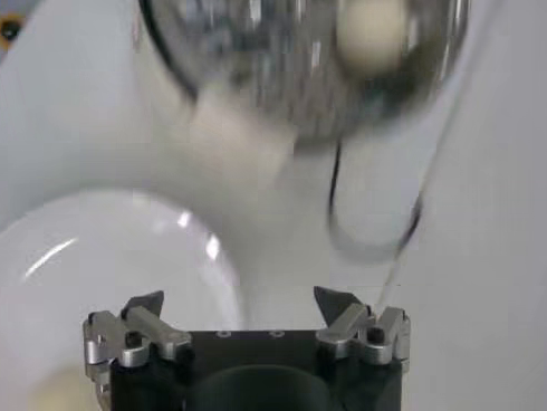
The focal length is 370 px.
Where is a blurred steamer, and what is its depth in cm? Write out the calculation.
Pixel: (299, 66)
Opposite edges: (172, 74), (449, 74)
Size in pixels = 449 - 172 = 277 px
Physical size ~ 24.8 cm
Distance = focal length * physical size / size in pixels = 370 * 24.8 / 277 = 33.1 cm
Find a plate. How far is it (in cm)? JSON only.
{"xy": [89, 279], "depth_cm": 42.6}
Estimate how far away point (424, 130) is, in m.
0.594
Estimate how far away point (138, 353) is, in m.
0.142
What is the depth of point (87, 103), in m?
0.435
